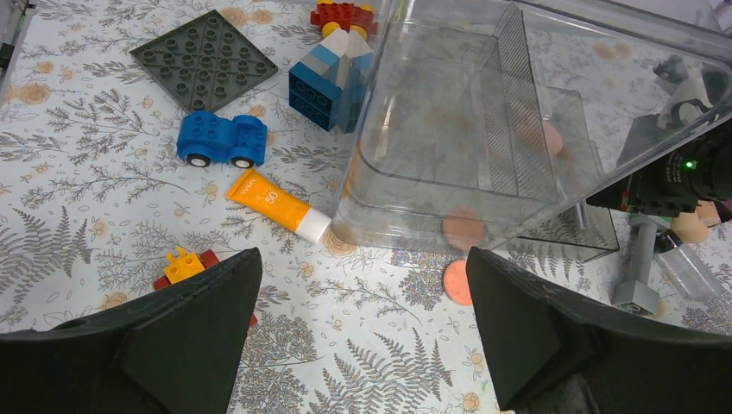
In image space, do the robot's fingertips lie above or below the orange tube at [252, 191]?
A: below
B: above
A
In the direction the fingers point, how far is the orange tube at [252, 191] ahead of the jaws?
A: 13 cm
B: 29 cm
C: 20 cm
C
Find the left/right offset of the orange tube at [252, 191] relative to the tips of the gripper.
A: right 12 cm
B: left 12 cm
B
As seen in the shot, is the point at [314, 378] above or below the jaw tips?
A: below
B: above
A
